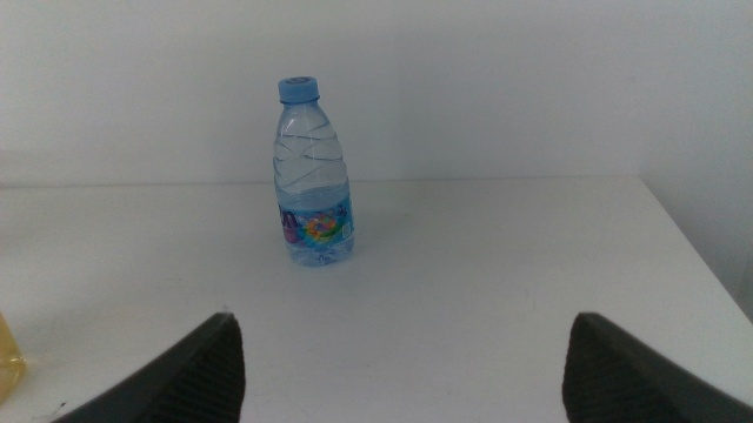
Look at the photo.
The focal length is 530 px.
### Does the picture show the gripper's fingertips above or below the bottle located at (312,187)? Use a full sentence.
In the picture, the gripper's fingertips are below the bottle located at (312,187).

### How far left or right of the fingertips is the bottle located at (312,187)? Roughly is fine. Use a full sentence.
The lateral shift required before the jaws line up with the bottle located at (312,187) is 6 cm left.

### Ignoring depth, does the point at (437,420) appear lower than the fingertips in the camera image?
Yes.

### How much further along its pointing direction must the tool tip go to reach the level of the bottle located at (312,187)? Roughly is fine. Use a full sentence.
Moving straight along its axis, the tool tip reaches the level of the bottle located at (312,187) after 33 cm.

